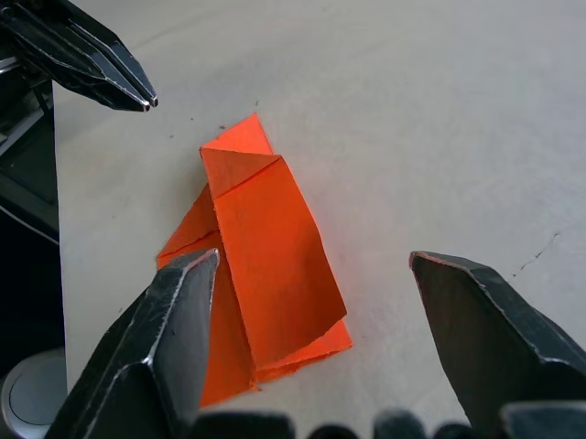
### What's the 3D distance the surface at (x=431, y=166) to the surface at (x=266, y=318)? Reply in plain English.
Straight line: 10.1cm.

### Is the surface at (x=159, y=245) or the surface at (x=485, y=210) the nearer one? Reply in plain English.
The nearer one is the surface at (x=485, y=210).

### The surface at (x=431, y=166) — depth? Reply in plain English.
Close to 16.5cm.

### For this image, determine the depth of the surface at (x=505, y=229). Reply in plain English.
It's 14.0cm away.

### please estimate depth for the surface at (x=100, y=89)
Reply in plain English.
About 16.0cm.

